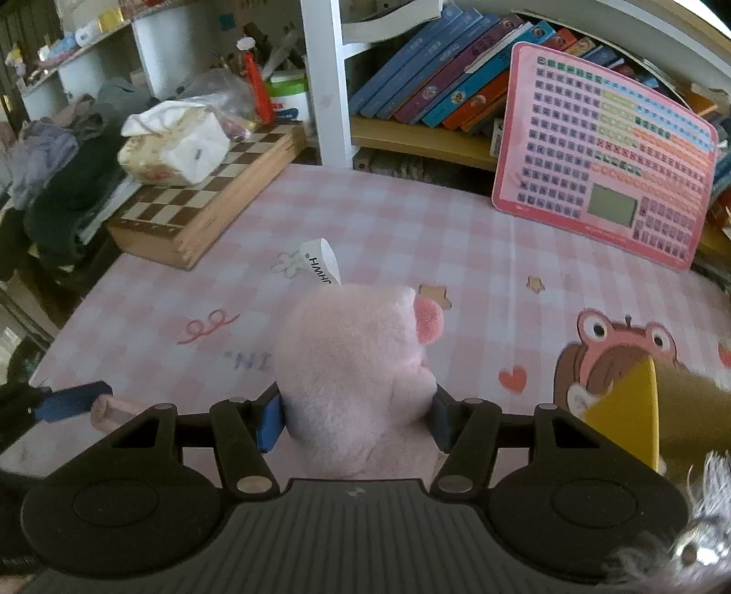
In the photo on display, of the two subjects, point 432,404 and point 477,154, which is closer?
point 432,404

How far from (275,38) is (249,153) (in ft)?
0.865

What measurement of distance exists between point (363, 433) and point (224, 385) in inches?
7.36

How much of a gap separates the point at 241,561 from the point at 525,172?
1.388ft

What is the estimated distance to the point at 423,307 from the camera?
115 millimetres

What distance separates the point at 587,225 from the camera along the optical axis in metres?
0.340

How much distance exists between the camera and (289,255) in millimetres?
348

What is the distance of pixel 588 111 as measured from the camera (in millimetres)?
280

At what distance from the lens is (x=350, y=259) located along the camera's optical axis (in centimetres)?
33.9

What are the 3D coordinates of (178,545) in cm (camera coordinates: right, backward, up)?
(-2.7, -3.8, -3.8)

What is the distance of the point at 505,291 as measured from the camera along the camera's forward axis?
303 mm

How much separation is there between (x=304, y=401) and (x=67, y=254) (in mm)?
448

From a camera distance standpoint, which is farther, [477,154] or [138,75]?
[138,75]

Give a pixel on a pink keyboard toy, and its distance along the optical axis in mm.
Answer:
(608,151), 291 mm

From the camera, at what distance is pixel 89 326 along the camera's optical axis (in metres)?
0.307

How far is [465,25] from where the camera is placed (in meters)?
0.308

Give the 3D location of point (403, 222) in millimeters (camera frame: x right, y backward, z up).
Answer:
(56, -370, 91)

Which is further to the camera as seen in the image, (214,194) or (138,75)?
(138,75)

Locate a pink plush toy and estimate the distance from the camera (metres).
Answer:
(357,366), 0.110 metres
